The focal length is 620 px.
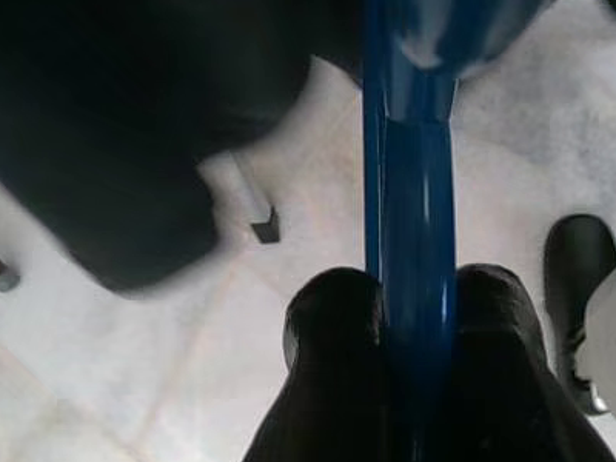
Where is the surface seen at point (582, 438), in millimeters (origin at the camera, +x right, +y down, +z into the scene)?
(29, 22, 61)

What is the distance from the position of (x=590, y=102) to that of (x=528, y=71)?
0.064 metres

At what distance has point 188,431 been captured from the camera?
672 mm

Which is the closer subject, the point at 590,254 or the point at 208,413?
the point at 590,254

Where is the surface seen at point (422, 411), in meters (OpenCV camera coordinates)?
(0.013, 0.021, 0.070)

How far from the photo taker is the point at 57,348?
2.309 feet

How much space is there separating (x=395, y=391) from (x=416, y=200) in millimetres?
23

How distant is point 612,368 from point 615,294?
0.044 metres

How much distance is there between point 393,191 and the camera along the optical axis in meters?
0.073

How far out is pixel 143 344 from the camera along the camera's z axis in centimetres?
67.6

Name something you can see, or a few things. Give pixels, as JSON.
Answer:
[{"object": "blue hanger", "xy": [411, 214]}]

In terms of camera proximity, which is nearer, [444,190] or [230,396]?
[444,190]

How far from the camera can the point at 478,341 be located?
0.073m

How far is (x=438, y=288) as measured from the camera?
0.070 m

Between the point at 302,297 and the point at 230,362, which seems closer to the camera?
the point at 302,297

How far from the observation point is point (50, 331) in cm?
70.5

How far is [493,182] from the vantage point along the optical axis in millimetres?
586

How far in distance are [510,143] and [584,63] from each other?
0.097 m
